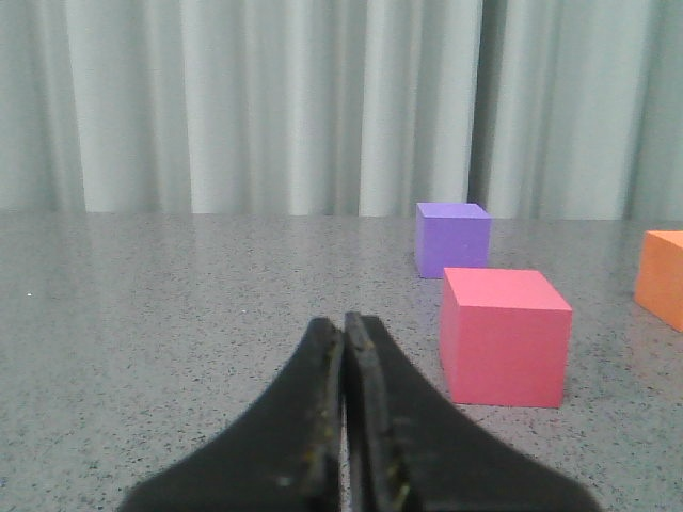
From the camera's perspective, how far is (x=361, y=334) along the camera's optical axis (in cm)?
10.8

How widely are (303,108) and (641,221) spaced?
0.477 m

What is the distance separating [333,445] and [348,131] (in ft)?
2.190

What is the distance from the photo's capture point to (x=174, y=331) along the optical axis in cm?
38.4

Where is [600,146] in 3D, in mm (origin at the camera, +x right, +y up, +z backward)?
(343, 114, -702)

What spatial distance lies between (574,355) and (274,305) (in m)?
0.226

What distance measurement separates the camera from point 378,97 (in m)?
0.679

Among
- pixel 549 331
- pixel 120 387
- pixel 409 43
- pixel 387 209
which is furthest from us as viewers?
pixel 387 209

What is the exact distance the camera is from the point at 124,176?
0.725 meters

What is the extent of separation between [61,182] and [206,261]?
1.147ft

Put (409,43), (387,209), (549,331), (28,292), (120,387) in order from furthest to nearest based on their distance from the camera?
(387,209)
(409,43)
(28,292)
(120,387)
(549,331)

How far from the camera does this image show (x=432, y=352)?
1.172ft

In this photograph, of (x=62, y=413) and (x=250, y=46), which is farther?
(x=250, y=46)

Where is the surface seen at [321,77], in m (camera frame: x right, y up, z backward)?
(-0.027, 0.205, -0.692)

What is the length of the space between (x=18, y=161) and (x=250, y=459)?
798 millimetres

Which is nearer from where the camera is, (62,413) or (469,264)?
(62,413)

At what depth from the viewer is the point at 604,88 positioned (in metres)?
0.682

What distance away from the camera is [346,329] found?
11.7 cm

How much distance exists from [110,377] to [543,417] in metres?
0.257

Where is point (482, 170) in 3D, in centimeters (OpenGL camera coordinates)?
(19.6, 8.7, -73.1)

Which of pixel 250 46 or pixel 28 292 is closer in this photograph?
pixel 28 292

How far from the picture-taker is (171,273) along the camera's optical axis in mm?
498

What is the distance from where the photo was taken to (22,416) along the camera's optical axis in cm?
28.6
